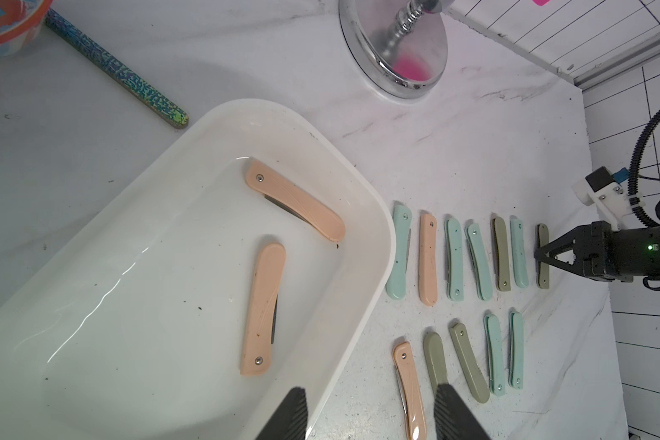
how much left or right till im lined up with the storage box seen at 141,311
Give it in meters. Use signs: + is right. -0.147
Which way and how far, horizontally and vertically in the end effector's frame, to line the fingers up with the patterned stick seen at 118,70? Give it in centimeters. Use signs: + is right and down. (-17.0, -9.6)
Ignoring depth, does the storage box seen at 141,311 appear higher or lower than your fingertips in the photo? higher
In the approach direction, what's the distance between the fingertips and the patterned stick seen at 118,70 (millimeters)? 166
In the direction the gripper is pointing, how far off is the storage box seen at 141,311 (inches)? 3.4
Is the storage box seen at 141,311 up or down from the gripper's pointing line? down
